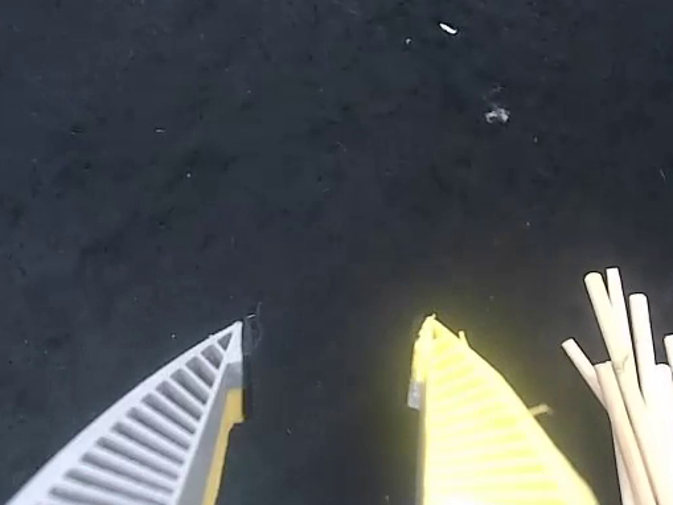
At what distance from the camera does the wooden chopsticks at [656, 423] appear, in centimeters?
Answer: 21 centimeters, roughly.
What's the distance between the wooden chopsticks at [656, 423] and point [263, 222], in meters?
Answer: Somewhere around 0.15 meters.
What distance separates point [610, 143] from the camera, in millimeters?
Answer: It's about 231 millimeters away.
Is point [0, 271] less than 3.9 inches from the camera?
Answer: no
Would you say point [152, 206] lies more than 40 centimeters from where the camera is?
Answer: no
